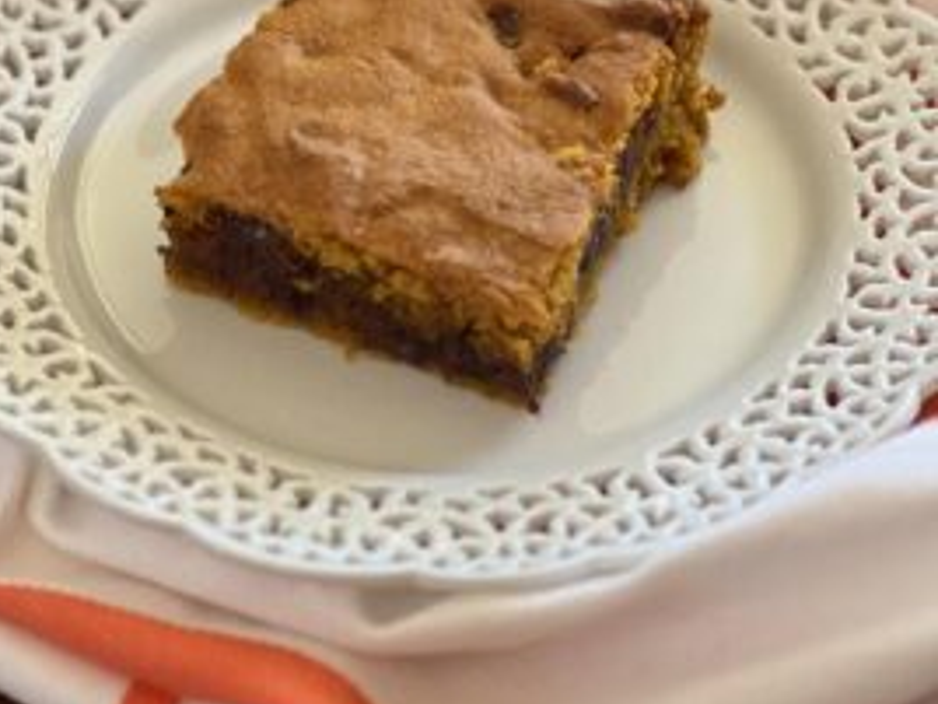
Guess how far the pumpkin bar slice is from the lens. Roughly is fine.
64 cm
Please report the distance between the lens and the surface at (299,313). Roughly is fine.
65 cm
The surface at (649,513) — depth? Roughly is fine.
62 cm
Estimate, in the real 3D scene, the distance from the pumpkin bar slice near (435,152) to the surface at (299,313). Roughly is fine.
3 cm
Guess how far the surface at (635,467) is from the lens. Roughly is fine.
63 cm
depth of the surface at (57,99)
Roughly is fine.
68 cm
